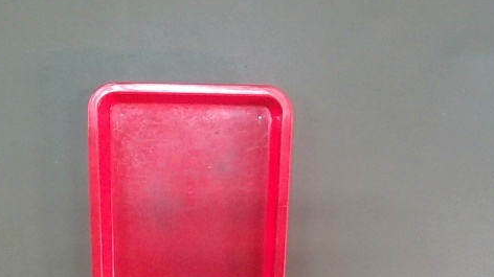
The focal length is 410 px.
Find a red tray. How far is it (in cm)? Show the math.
Position in the image: (189, 160)
Endpoints: (91, 205), (287, 205)
Span in pixels = 287 - 91 = 196 px
Actual span ≈ 26.3 cm
Depth = focal length × actual span / span in pixels = 410 × 26.3 / 196 = 55.0 cm
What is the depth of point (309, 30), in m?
0.53
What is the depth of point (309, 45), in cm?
53.7
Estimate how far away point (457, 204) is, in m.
0.57
